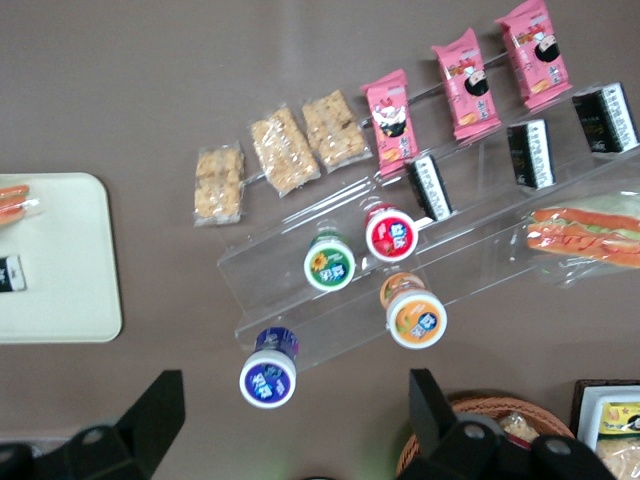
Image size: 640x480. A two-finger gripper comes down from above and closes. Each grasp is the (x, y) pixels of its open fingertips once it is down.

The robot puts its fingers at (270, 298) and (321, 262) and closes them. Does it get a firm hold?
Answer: No

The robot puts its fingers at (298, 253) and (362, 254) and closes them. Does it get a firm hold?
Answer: Yes

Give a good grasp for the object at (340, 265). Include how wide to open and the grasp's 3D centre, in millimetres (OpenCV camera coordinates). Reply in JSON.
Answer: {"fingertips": [[304, 278], [356, 242]], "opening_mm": 75, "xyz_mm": [7, 23, 450]}

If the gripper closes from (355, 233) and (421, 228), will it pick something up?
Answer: Yes

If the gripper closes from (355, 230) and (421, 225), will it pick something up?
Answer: Yes

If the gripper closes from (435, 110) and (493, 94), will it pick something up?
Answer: Yes

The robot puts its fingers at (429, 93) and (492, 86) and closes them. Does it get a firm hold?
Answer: Yes

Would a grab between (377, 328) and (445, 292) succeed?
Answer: Yes

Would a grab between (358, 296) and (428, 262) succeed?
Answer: No

